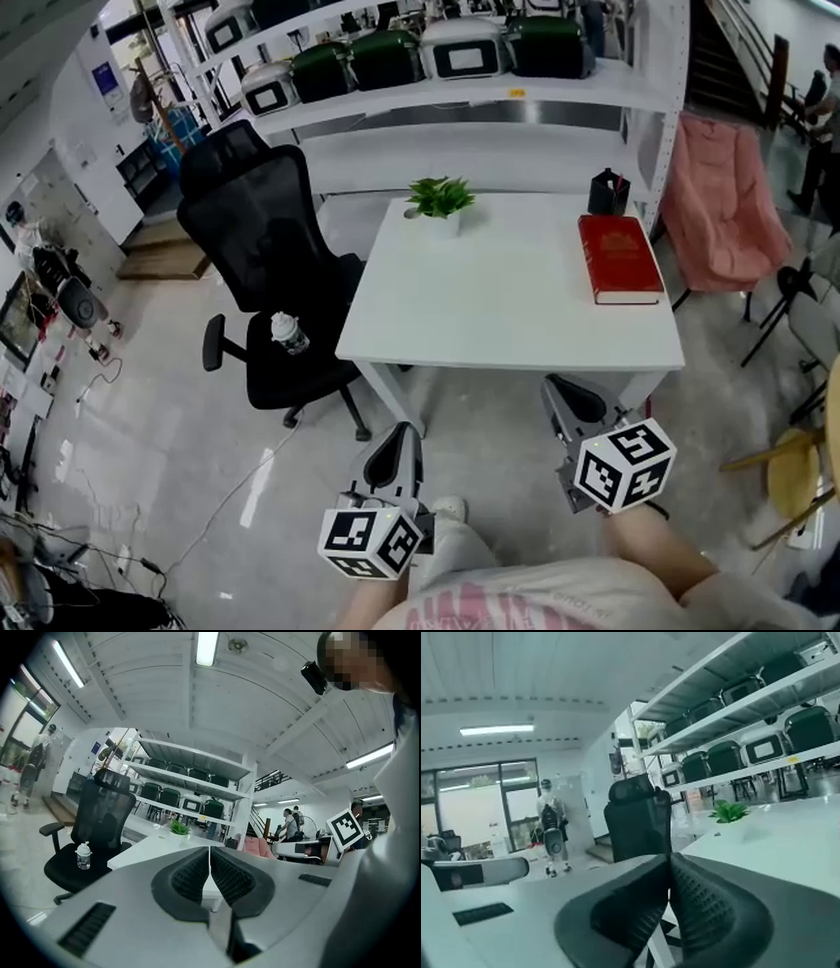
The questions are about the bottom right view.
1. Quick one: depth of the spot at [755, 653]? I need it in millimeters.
It's about 852 millimeters away.
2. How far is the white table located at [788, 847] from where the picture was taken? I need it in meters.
Roughly 0.427 meters.
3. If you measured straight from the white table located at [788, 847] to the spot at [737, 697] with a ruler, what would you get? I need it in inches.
~41.4 inches
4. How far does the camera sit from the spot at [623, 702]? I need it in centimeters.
Approximately 306.2 centimeters.
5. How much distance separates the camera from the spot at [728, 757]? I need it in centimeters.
116.3 centimeters or so.
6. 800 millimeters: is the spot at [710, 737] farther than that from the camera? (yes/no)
yes
